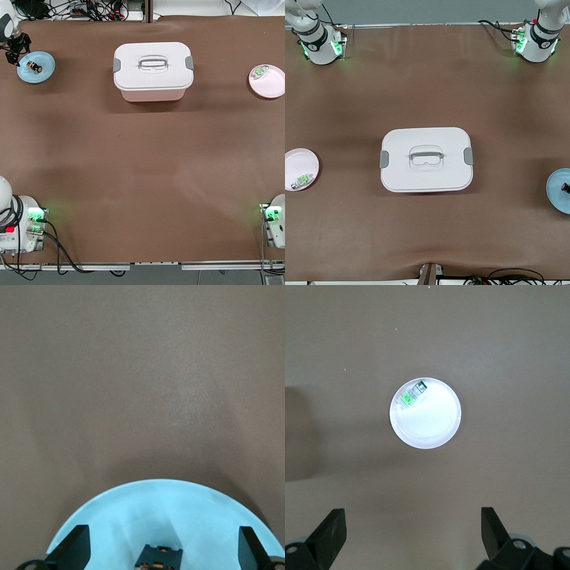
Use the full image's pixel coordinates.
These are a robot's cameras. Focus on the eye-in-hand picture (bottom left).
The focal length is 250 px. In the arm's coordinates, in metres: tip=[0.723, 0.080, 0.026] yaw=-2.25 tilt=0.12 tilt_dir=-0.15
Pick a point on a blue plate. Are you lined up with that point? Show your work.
Blue plate: at (165, 507)
Where the gripper would land: (168, 528)
Offset right in the picture: about -0.002 m
Offset up in the picture: about 0.017 m
Picture right, in the arm's axes = (cos(yaw), sin(yaw)) = (cos(-2.25), sin(-2.25)) = (-0.628, -0.778)
Picture up, in the arm's axes = (-sin(yaw), cos(yaw)) = (0.778, -0.628)
Move = offset right * picture right + offset up * picture up = -0.002 * (-0.628, -0.778) + 0.017 * (0.778, -0.628) = (0.014, -0.009) m
Goal = tip + move = (0.723, 0.080) + (0.014, -0.009) = (0.737, 0.071) m
Length of the move = sqrt(0.014^2 + (-0.009)^2) = 0.017 m
Lined up (within 0.02 m)? 0.017 < 0.02, so yes
